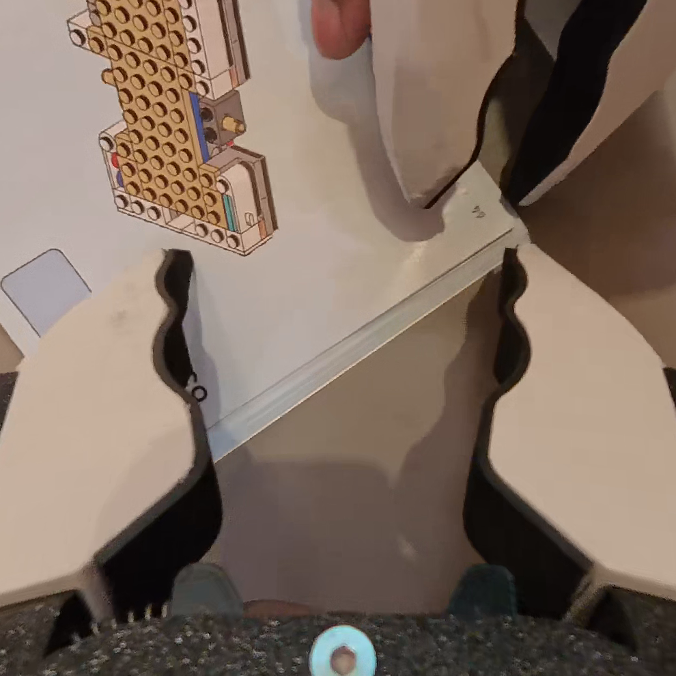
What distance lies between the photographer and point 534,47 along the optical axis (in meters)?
0.151

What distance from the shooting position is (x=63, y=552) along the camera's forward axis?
0.066 meters

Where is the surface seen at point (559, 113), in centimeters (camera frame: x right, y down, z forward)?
(5.1, -5.3, 12.2)

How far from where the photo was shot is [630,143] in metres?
0.154

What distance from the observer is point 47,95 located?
0.127m

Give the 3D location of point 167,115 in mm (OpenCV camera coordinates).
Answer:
(-44, -58, 136)

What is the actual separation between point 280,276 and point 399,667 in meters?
0.109

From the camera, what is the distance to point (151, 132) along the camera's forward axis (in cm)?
13.6

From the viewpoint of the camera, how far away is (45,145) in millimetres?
131

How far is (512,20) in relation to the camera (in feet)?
0.309

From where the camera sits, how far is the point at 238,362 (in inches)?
5.88

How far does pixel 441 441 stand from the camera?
15.5cm

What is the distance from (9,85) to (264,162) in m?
0.061

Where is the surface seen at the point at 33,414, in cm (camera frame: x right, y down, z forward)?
(-4.4, 1.0, 8.2)
